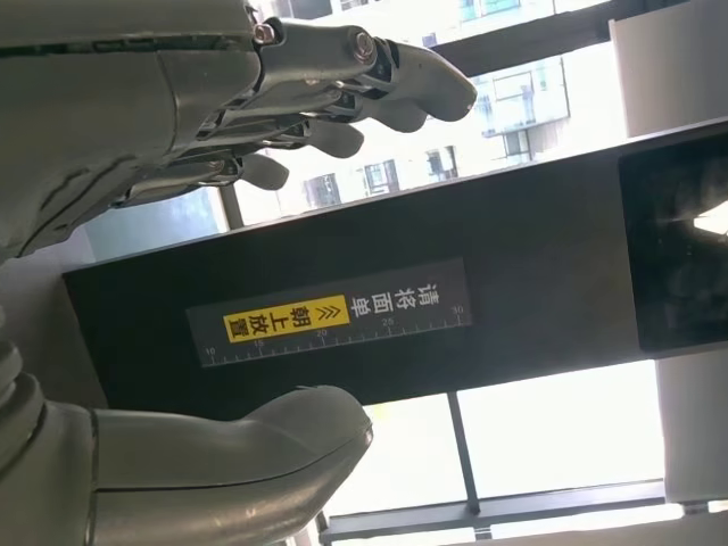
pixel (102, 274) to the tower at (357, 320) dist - 0.180 m
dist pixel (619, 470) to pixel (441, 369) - 1.327 m
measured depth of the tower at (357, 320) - 0.322 m
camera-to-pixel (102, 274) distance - 0.329 m
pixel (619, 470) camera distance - 1.385 m
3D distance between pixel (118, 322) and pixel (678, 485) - 1.475 m
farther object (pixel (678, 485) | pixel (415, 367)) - Pixel (678, 485)
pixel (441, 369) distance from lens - 0.325 m
